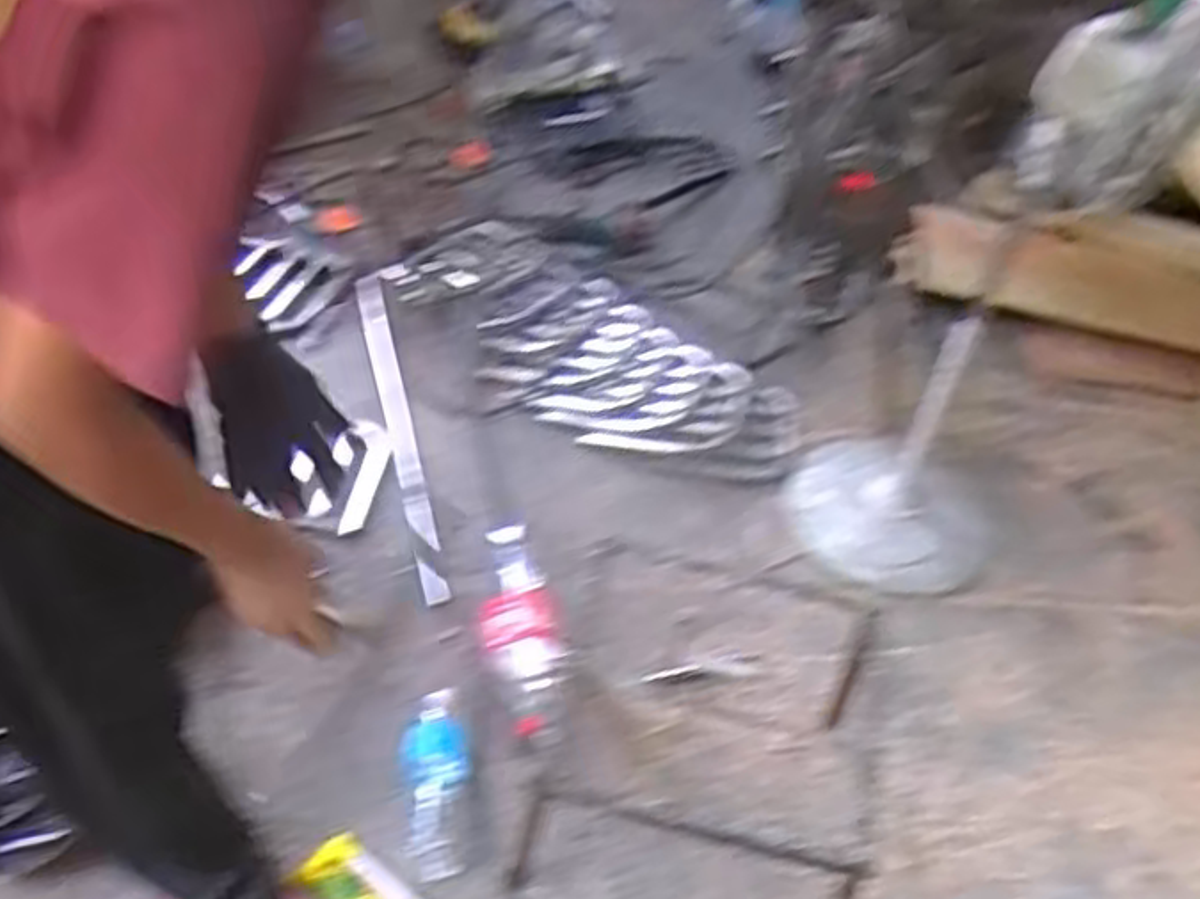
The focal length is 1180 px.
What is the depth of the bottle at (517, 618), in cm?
167.4
